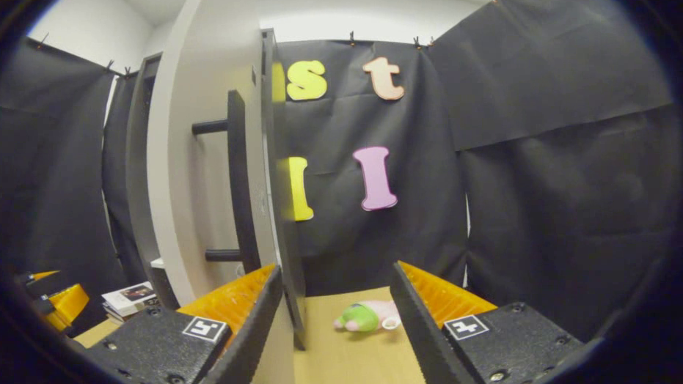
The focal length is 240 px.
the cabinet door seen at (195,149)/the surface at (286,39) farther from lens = the surface at (286,39)
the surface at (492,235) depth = 0.883 m
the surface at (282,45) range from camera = 1.012 m
